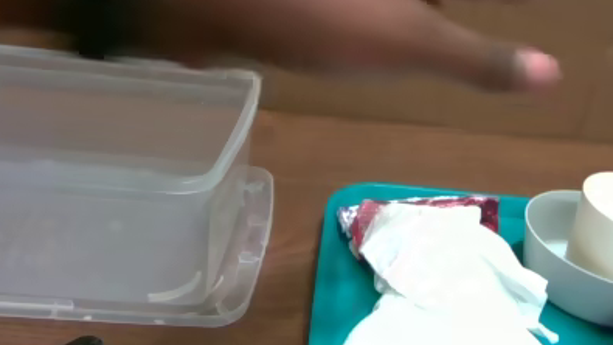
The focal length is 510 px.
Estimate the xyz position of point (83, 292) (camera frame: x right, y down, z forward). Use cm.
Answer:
(-13.7, 7.4, 32.1)

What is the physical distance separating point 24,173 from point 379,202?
247mm

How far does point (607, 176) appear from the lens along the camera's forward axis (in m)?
0.32

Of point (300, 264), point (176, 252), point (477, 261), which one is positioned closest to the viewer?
point (176, 252)

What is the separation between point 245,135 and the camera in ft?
1.03

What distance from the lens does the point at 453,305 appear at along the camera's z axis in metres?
0.31

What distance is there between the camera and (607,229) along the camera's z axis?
0.944 feet

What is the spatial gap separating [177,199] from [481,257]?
202mm

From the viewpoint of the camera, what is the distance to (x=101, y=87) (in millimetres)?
435

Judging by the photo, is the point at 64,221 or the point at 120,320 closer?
the point at 64,221

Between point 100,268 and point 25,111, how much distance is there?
0.21 meters

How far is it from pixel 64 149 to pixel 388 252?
0.31 m

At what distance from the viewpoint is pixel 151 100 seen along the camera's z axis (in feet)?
1.43

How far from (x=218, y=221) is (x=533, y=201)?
0.767ft

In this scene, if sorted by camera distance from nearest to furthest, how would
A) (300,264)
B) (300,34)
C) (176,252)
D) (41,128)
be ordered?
(300,34) → (176,252) → (300,264) → (41,128)

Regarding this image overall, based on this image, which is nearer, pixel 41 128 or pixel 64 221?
pixel 64 221

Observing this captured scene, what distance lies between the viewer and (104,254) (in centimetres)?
30.1

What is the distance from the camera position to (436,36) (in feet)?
0.55

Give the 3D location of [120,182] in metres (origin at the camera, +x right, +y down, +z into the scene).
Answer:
(-0.095, 0.005, 0.269)

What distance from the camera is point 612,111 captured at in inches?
23.15

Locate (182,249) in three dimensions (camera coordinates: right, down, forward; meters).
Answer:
(-0.071, 0.045, 0.298)

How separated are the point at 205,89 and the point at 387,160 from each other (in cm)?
20.4

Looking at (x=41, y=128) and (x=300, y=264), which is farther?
(x=41, y=128)
